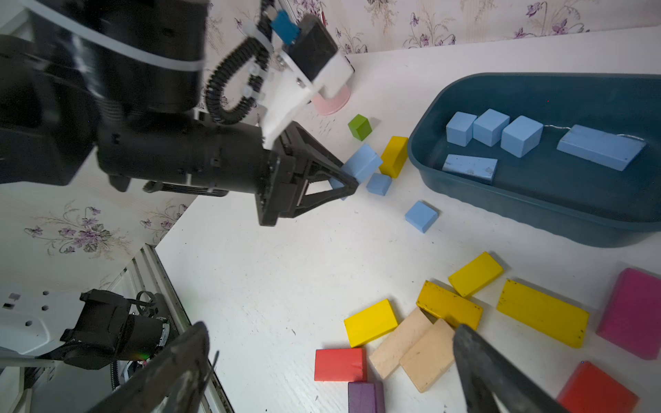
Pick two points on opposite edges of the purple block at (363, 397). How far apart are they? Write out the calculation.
Real size ≈ 3.5 cm
Opposite edges: (348, 397), (383, 397)
Size in the image = 383 − 348 = 35 px
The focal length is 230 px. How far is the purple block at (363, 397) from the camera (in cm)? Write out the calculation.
Distance = focal length × real size ÷ size in the image = 230 × 3.5 ÷ 35 = 23.0 cm
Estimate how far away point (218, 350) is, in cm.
36.5
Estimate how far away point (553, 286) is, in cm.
22.9
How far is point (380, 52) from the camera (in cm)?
59.3
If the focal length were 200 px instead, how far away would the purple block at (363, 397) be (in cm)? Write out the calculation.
Distance = focal length × real size ÷ size in the image = 200 × 3.5 ÷ 35 = 20.0 cm
